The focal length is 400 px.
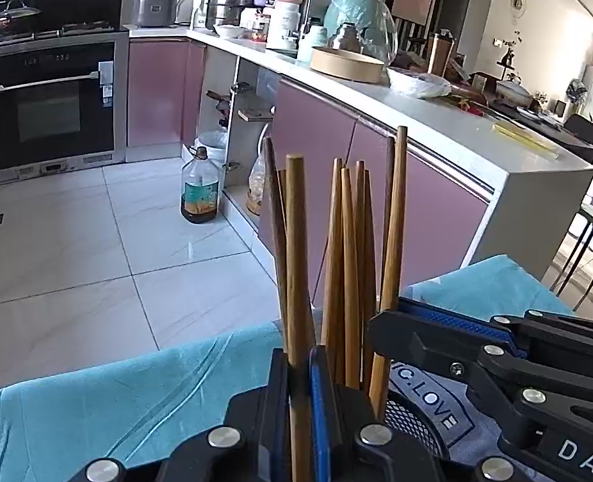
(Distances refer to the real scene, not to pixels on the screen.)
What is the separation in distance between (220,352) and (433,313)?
8.07 inches

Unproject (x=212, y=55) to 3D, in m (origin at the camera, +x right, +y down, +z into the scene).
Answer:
(-0.406, -0.903, 1.738)

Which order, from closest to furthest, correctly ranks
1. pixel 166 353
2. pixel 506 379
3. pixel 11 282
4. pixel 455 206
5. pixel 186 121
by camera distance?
pixel 506 379, pixel 166 353, pixel 455 206, pixel 11 282, pixel 186 121

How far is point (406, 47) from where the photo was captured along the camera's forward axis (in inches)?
128.28

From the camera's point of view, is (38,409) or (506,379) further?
(38,409)

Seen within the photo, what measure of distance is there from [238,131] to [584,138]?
253.3 cm

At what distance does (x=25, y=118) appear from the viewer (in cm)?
166.8

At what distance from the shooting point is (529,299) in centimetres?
46.1

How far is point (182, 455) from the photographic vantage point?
0.229 ft

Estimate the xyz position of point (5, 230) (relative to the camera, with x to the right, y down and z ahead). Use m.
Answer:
(-1.344, -0.065, 1.462)

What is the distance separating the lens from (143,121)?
6.803 feet

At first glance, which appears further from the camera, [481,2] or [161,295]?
[481,2]

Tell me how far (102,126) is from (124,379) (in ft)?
6.808

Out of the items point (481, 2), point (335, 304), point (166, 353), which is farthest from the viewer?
point (481, 2)

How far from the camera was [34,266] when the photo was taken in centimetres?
133.2

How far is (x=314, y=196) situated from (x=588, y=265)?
8.320 feet

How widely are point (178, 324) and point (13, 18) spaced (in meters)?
1.834

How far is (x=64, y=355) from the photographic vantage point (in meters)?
1.051

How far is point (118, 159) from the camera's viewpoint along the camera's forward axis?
6.953 ft

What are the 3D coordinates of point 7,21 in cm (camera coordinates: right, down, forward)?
(-150.6, -117.4, 140.5)

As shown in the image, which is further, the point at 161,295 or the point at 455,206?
the point at 161,295

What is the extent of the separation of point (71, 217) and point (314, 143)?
4.040 feet

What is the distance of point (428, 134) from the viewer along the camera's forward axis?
0.750m
